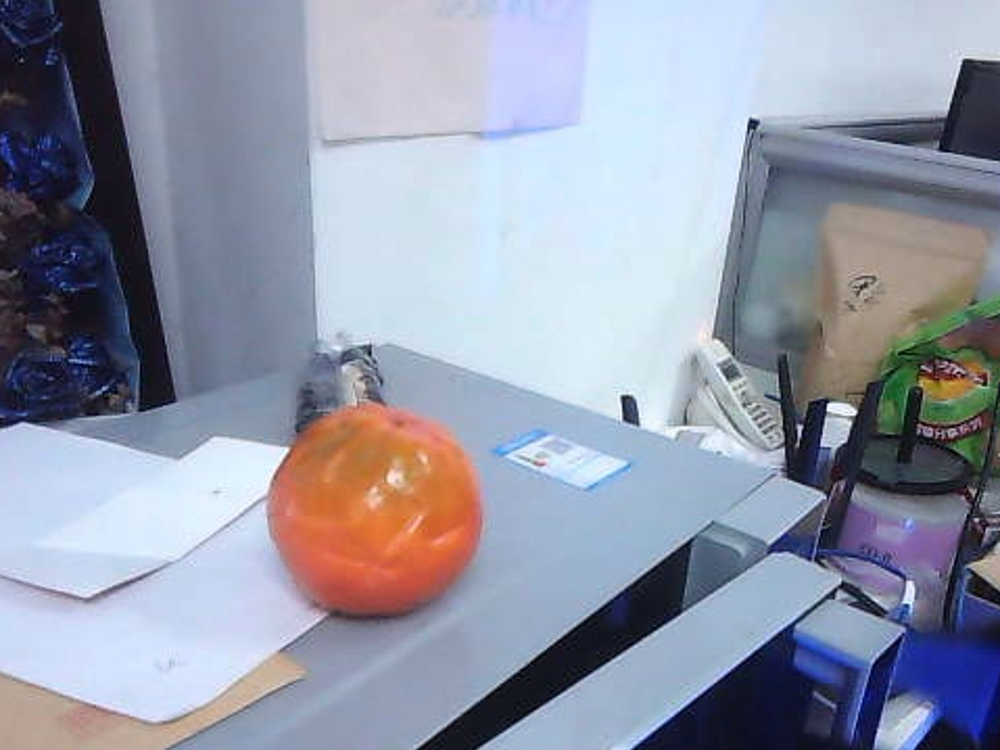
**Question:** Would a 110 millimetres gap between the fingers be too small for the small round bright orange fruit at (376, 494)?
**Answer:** no

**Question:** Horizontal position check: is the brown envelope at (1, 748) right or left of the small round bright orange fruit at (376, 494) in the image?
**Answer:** left

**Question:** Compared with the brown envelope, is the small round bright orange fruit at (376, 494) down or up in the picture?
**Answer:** up

